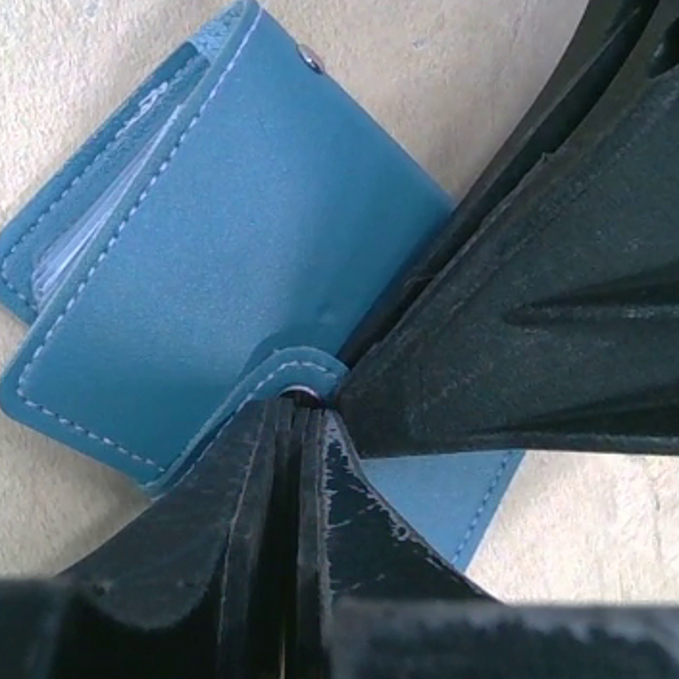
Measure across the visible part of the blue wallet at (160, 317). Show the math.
True size ≈ 8.0 cm
Edge pixels: (48, 436), (360, 109)
Size in the image = √((360 − 48)² + (436 − 109)²) = 452 px
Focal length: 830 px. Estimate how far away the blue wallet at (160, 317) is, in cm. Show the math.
Depth = focal length × true size / size in the image = 830 × 8.0 / 452 = 14.7 cm
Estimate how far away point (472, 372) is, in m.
0.14
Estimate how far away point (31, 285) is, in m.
0.14
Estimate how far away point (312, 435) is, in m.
0.13
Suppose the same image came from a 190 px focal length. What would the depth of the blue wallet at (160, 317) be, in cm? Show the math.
Depth = focal length × true size / size in the image = 190 × 8.0 / 452 = 3.4 cm
